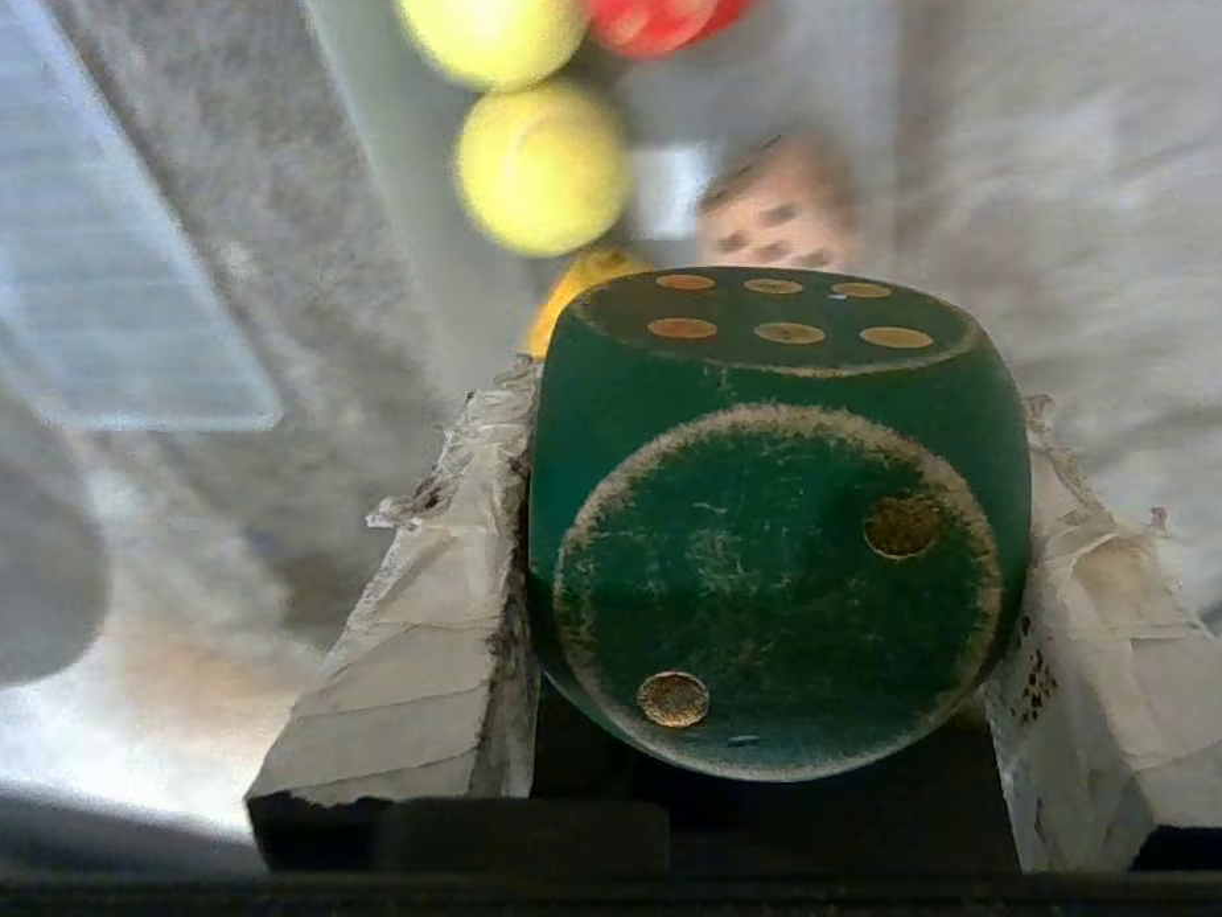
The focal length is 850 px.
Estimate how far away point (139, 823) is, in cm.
120.8
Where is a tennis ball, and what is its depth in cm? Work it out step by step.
Position in the image: (543, 179)
Edges: (458, 187), (626, 153)
Span in the image = √((626 − 458)² + (187 − 153)²) = 171 px
Actual span ≈ 6.6 cm
Depth = focal length × actual span ÷ span in the image = 850 × 6.6 ÷ 171 = 32.8 cm
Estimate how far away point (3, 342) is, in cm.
54.9
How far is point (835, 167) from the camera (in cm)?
33.5
